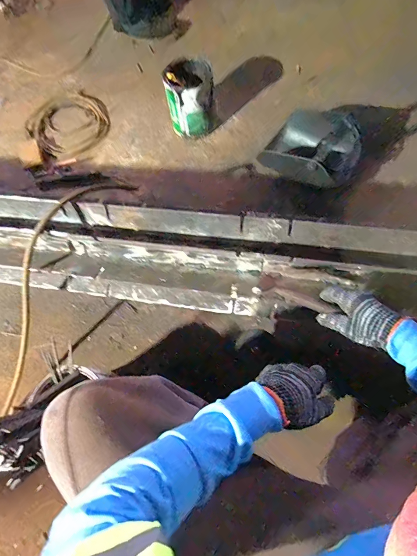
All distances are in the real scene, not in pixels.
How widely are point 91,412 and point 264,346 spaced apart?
50.4cm

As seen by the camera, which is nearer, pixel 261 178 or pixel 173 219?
pixel 173 219

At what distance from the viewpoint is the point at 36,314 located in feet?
3.212

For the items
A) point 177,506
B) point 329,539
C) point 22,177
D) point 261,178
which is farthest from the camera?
point 22,177

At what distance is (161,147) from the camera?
121.7 centimetres

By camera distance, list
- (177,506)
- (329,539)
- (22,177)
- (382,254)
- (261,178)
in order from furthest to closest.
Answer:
(22,177), (261,178), (382,254), (329,539), (177,506)

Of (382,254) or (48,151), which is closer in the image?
(382,254)

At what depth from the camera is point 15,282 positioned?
0.805 m

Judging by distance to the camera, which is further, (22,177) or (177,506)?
(22,177)

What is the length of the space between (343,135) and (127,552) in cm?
110.8

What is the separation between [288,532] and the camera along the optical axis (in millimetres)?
383

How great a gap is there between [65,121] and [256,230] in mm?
1087

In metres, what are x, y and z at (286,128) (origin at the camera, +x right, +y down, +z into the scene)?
(0.266, -0.508, 1.108)

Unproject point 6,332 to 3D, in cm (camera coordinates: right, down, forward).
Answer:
(-58.8, 15.8, 94.8)

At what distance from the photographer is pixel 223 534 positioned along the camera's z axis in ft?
1.218

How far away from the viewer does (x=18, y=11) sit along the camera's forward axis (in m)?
1.599

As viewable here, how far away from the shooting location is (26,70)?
1.456 meters

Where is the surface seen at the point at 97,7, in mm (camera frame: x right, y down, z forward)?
(-540, -1321, 1588)

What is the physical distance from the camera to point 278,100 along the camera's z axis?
1.308 metres

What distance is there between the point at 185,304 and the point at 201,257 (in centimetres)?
12.0

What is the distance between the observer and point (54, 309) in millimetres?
978

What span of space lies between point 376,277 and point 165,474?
0.521m

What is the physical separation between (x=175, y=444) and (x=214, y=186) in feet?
3.106
